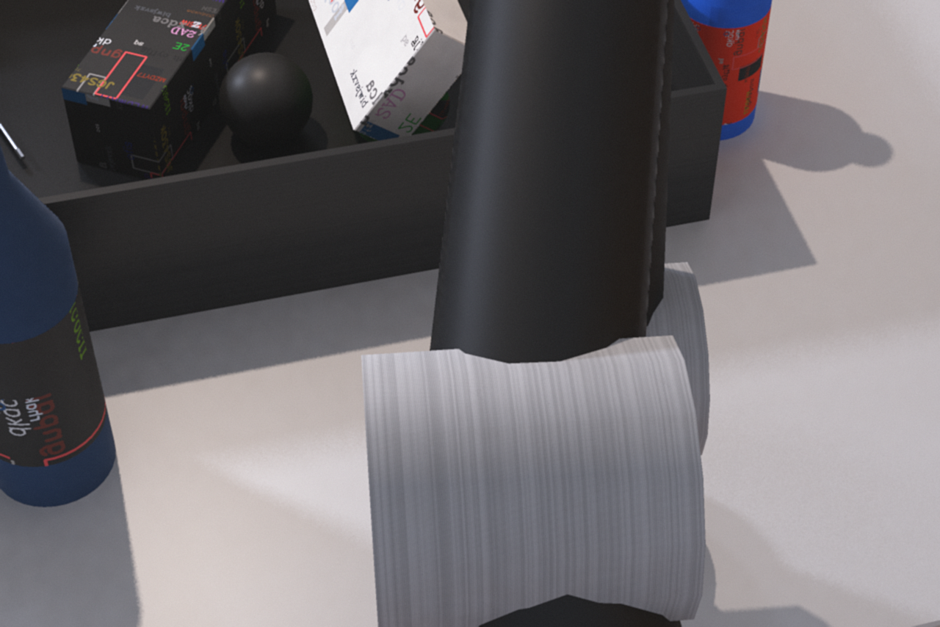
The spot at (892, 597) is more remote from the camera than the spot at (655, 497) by 45.7 centimeters.
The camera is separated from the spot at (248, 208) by 117.3 centimeters.
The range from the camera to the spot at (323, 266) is 122.7 centimeters.
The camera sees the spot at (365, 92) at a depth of 121.1 centimeters.
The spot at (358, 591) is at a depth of 108.1 centimeters.
